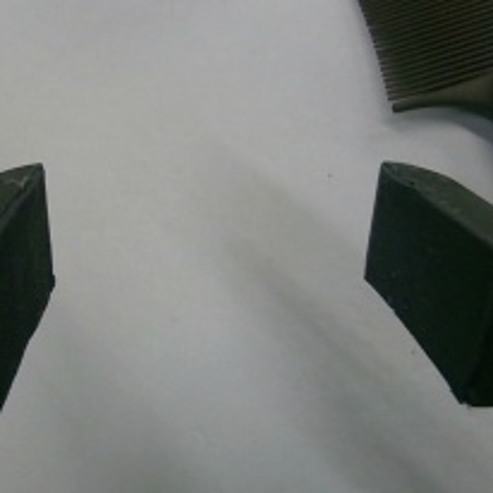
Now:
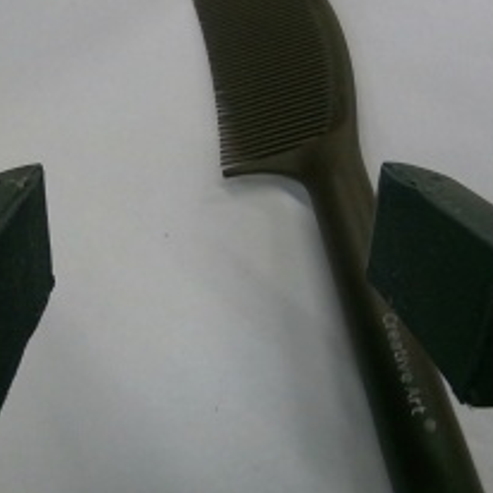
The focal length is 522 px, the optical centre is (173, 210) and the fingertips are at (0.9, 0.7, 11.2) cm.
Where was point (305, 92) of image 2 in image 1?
[475, 21]
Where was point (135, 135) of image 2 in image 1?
[280, 74]
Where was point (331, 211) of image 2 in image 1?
out of view
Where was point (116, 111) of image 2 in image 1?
[254, 51]
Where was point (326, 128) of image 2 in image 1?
out of view
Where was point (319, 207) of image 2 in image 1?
out of view
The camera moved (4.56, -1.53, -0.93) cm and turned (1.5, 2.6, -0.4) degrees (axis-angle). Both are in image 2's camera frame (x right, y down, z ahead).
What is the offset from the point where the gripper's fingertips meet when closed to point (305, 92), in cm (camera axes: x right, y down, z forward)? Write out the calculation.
In image 1: (475, 21)
Lens distortion: small
Corrected for the turn = (475, 21) rotated by (-1.5, -2.6, 0.4) degrees = (443, 43)
Disparity in x = 443 - 305 = 138 px
Pixels from centre = 443 - 173 = 270 px
Depth = (focal length * move right - pixels from centre * move ahead) / disparity = (522 * 4.56 - 270 * (-0.93)) / 138 = (2380.32 - (-251.1)) / 138 = 2631.42 / 138 = 19.1 cm
Right of the camera = (x - centre x) * depth / focal length = (305 - 173) * 19.1 / 522 = 4.8 cm
Down from the camera = (y - centre y) * depth / focal length = (92 - 210) * 19.1 / 522 = -4.3 cm
Offset = (right, down, depth) - fingertips = (4.8, -4.3, 19.1) - (0.9, 0.7, 11.2) = (3.9, -5.0, 7.9) cm
Is that point where the fingertips would close? no
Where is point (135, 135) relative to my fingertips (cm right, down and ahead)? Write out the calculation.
In image 1: (280, 74)
Lens distortion: small
Corrected for the turn = (280, 74) rotated by (-1.5, -2.6, 0.4) degrees = (256, 90)
Disparity in x = 256 - 135 = 121 px
Pixels from centre = 256 - 173 = 83 px
Depth = (focal length * move right - pixels from centre * move ahead) / disparity = (522 * 4.56 - 83 * (-0.93)) / 121 = (2380.32 - (-77.19)) / 121 = 2457.51 / 121 = 20.3 cm
Right of the camera = (x - centre x) * depth / focal length = (135 - 173) * 20.3 / 522 = -1.5 cm
Down from the camera = (y - centre y) * depth / focal length = (135 - 210) * 20.3 / 522 = -2.9 cm
Offset = (right, down, depth) - fingertips = (-1.5, -2.9, 20.3) - (0.9, 0.7, 11.2) = (-2.4, -3.6, 9.1) cm
Is that point where the fingertips would close? no
